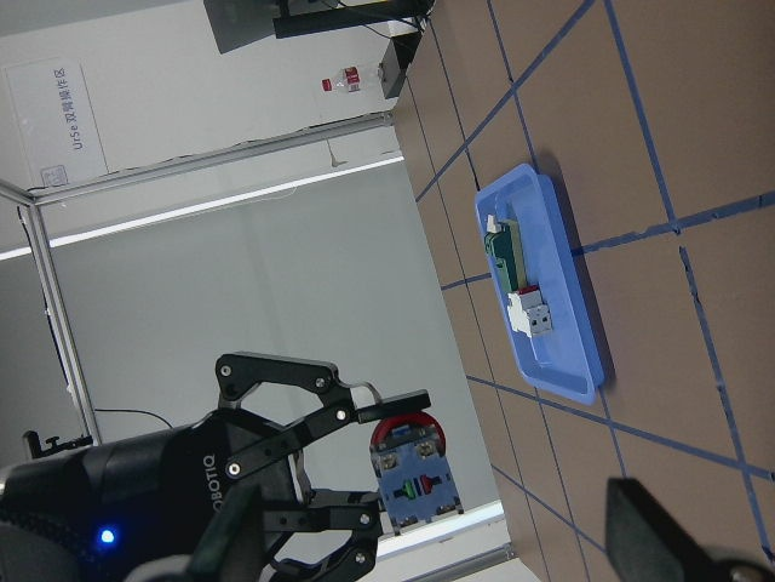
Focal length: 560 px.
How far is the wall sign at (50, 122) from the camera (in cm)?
230.8
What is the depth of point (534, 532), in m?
1.266
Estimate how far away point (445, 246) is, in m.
1.335
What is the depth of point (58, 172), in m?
2.343
